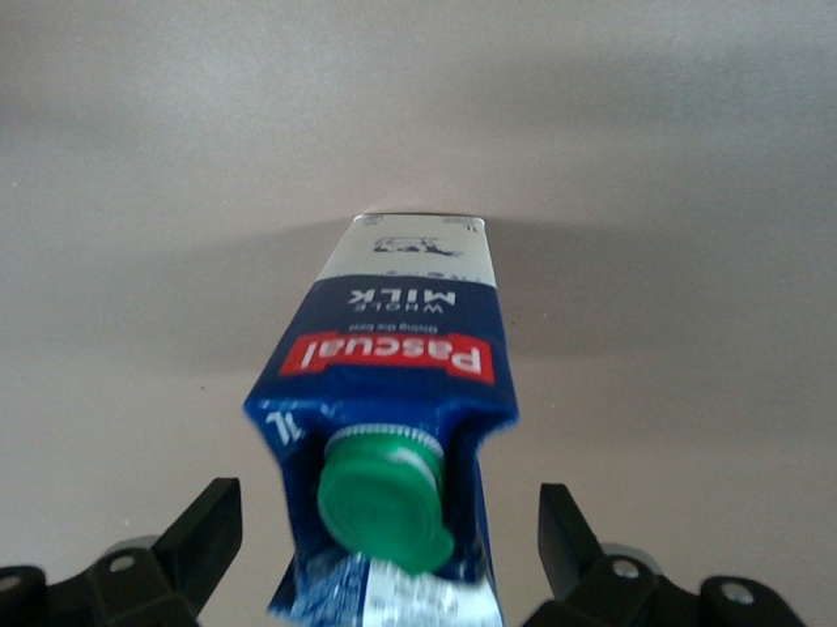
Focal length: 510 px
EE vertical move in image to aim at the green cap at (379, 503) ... Up
